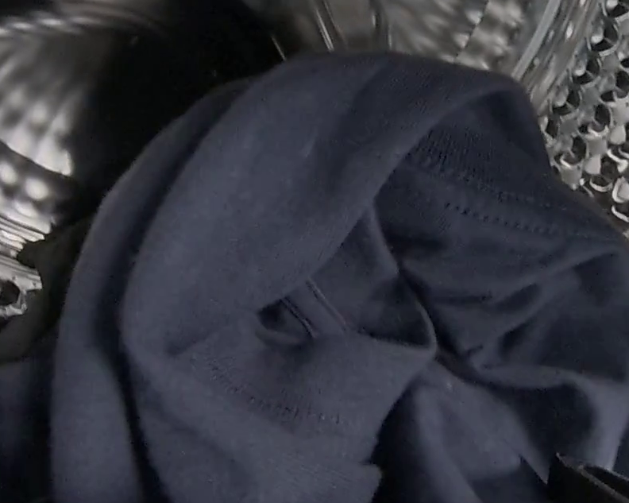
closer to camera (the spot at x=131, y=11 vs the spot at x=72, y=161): The spot at x=131, y=11
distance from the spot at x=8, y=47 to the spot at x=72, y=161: 7.9 cm
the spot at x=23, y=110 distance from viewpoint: 20.6 cm
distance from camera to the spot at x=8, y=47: 17.6 cm
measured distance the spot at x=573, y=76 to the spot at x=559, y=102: 2.1 cm
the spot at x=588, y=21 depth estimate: 23.4 cm
